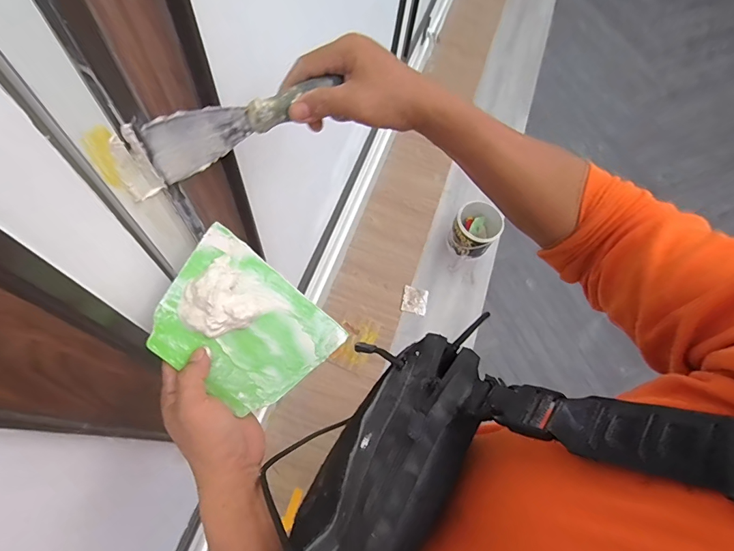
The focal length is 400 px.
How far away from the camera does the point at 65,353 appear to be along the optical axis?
1.031ft

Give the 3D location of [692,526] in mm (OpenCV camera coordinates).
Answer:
(139, 107, 171)

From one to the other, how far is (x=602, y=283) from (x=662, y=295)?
0.195 ft

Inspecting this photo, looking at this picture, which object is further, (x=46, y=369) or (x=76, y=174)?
(x=46, y=369)

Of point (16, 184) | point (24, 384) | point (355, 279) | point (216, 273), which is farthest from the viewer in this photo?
point (355, 279)

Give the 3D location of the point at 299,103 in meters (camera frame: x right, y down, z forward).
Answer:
(-0.058, -0.149, 0.345)

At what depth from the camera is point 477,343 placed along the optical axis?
156.2 centimetres

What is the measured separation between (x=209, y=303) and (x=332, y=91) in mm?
216

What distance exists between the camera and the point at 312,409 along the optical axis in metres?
1.43

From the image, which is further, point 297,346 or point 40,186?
point 297,346

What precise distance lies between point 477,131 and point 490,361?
4.309 ft

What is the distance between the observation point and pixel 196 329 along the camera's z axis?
0.37 meters

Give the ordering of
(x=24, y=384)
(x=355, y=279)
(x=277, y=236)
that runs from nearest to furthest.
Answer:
1. (x=24, y=384)
2. (x=277, y=236)
3. (x=355, y=279)

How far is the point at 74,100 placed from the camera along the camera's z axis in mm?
240

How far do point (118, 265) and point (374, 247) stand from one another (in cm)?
138.9

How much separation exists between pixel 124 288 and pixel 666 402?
0.41 m

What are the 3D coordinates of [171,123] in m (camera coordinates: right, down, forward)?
(-0.149, -0.117, 0.306)

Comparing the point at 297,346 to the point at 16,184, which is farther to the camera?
the point at 297,346

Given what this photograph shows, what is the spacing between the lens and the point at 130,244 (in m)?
0.34

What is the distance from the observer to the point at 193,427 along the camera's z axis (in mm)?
326

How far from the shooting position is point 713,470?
6.93 inches

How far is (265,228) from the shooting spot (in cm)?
105.4

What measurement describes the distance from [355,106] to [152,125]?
0.16 metres
